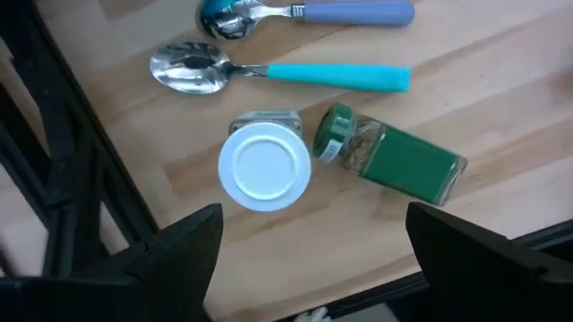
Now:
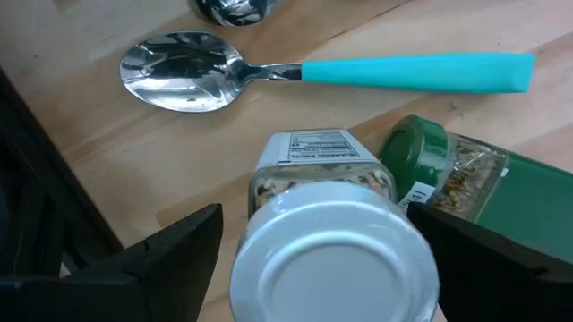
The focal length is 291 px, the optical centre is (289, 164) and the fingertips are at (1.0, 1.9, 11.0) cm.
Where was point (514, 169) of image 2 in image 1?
[388, 135]
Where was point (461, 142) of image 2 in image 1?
[362, 119]
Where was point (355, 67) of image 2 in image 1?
[301, 70]
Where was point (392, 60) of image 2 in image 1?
[324, 67]
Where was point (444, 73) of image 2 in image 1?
[356, 77]
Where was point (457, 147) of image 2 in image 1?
[359, 122]
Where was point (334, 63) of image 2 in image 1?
[289, 66]
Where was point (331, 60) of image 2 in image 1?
[287, 65]
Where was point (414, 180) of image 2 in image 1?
[329, 138]
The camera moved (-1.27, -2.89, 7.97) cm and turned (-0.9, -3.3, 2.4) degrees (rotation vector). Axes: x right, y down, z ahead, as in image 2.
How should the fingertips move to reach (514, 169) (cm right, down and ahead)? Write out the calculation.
In image 1: (388, 135)
Lens distortion: small
Corrected for the turn = (388, 135) rotated by (0.9, 3.3, -2.4) degrees = (406, 125)
Disparity in x = 406 − 514 = -108 px
Pixels from centre = 406 − 289 = 117 px
Depth = (focal length × move right − pixels from centre × move ahead) ÷ disparity = (291 × (-1.27) − 117 × 7.97) ÷ (-108) = (-369.57 − 932.49) ÷ (-108) = -1302.06 ÷ (-108) = 12.1 cm
Right of the camera = (x − centre x) × depth ÷ focal length = (514 − 289) × 12.1 ÷ 291 = 9.4 cm
Down from the camera = (y − centre y) × depth ÷ focal length = (169 − 164) × 12.1 ÷ 291 = 0.2 cm
From the fingertips = (right, down, depth) − fingertips = (9.4, 0.2, 12.1) − (1.0, 1.9, 11.0) = (8.4, -1.7, 1.1) cm
Would the fingertips close on that exact spot? no
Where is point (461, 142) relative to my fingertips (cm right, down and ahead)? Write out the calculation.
In image 1: (362, 119)
Lens distortion: small
Corrected for the turn = (362, 119) rotated by (0.9, 3.3, -2.4) degrees = (378, 110)
Disparity in x = 378 − 461 = -83 px
Pixels from centre = 378 − 289 = 89 px
Depth = (focal length × move right − pixels from centre × move ahead) ÷ disparity = (291 × (-1.27) − 89 × 7.97) ÷ (-83) = (-369.57 − 709.33) ÷ (-83) = -1078.9 ÷ (-83) = 13.0 cm
Right of the camera = (x − centre x) × depth ÷ focal length = (461 − 289) × 13.0 ÷ 291 = 7.7 cm
Down from the camera = (y − centre y) × depth ÷ focal length = (142 − 164) × 13.0 ÷ 291 = -1.0 cm
From the fingertips = (right, down, depth) − fingertips = (7.7, -1.0, 13.0) − (1.0, 1.9, 11.0) = (6.7, -2.9, 2.0) cm
Would the fingertips close on that exact spot? no
